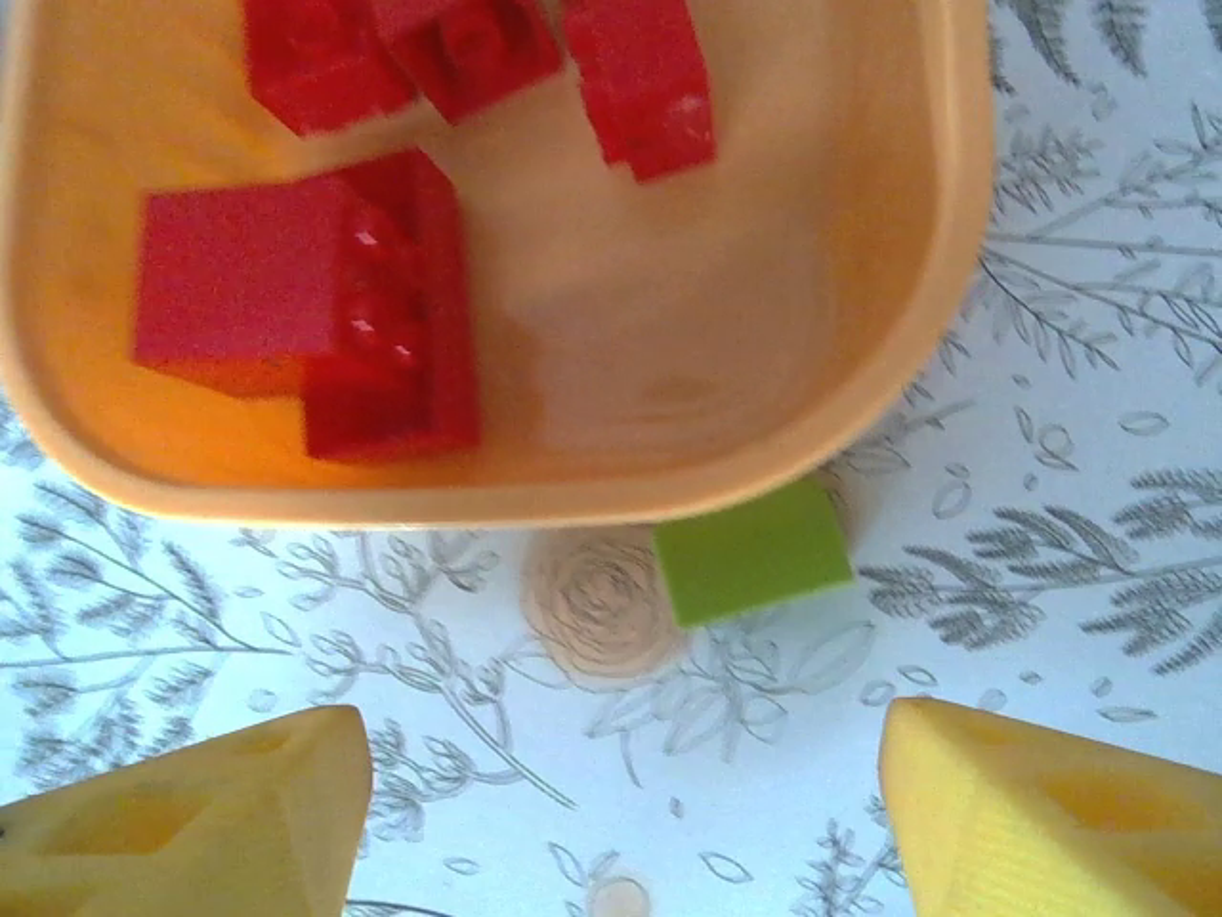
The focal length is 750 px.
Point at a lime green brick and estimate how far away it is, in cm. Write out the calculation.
Pixel: (770, 549)
Edge pixels: (665, 577), (840, 527)
Span in pixels = sqrt((840 - 665)^2 + (577 - 527)^2) = 182 px
Physical span: about 3.1 cm
Distance from the camera = focal length * physical span / span in pixels = 750 * 3.1 / 182 = 12.8 cm
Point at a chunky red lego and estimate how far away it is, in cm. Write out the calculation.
Pixel: (638, 56)
Edge pixels: (582, 98), (705, 63)
Span in pixels = sqrt((705 - 582)^2 + (98 - 63)^2) = 128 px
Physical span: about 2.5 cm
Distance from the camera = focal length * physical span / span in pixels = 750 * 2.5 / 128 = 14.6 cm
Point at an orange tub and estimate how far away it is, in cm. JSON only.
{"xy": [697, 333], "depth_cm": 16.5}
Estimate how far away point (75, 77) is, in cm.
14.1
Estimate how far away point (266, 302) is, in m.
0.126
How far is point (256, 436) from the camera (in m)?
0.158
